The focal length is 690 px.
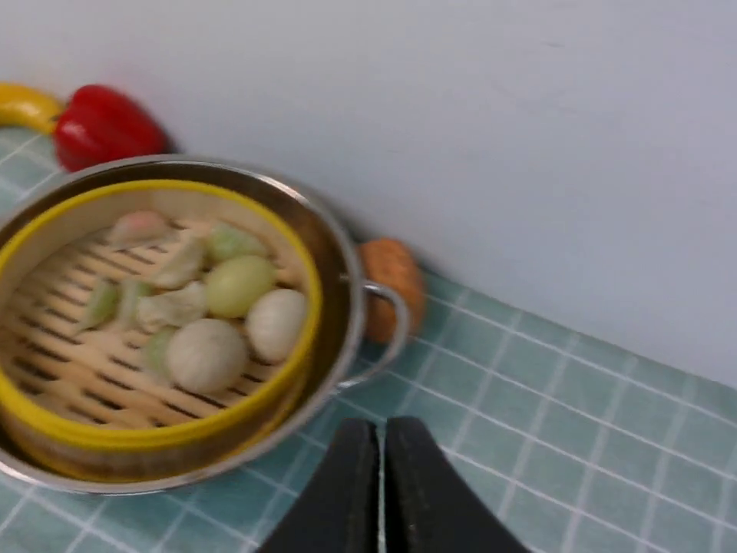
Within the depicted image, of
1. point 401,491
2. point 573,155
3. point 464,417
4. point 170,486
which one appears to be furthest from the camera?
point 464,417

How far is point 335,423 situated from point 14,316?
24.3 centimetres

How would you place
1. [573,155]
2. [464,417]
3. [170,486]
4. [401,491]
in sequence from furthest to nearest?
1. [464,417]
2. [573,155]
3. [170,486]
4. [401,491]

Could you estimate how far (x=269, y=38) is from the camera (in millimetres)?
466

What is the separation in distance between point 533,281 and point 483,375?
0.278 feet

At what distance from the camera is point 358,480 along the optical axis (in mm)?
92

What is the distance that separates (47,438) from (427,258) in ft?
1.014

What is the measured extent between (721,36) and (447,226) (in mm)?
227

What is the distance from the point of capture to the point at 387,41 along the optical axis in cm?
43.7

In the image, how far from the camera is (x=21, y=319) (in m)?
0.496

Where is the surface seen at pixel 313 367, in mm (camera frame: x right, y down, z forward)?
(-37, 61, 467)

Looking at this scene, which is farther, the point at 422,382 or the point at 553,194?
the point at 422,382

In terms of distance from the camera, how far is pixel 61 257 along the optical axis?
0.535m

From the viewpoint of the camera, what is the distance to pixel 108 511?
472 mm

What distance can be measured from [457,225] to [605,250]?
109mm

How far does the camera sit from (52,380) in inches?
18.68

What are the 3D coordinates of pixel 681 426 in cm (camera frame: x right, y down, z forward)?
(23.8, 11.5, 53.5)

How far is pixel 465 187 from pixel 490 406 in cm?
17.1

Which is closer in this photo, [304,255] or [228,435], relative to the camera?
[228,435]

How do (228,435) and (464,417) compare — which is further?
(464,417)

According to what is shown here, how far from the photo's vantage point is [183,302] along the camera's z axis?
496mm

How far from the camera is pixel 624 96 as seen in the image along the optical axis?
0.412 m

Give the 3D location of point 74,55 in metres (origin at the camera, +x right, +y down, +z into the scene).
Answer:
(-0.231, -0.173, 0.548)
